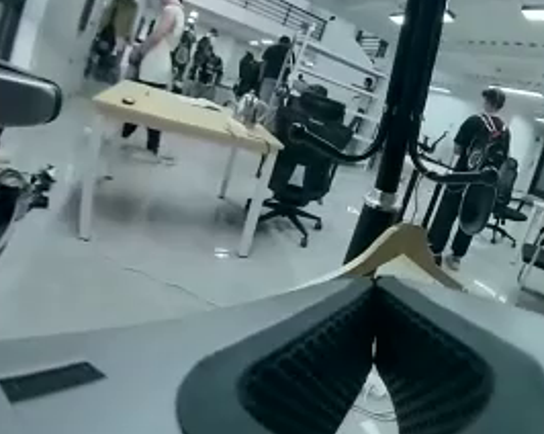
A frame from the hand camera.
[INFO] depth order the spot at pixel 479,78 vs the spot at pixel 129,103 - farther: the spot at pixel 479,78
[INFO] rack (x, y): 420,23
[INFO] viewer distance to the spot at pixel 528,89: 3.23 meters
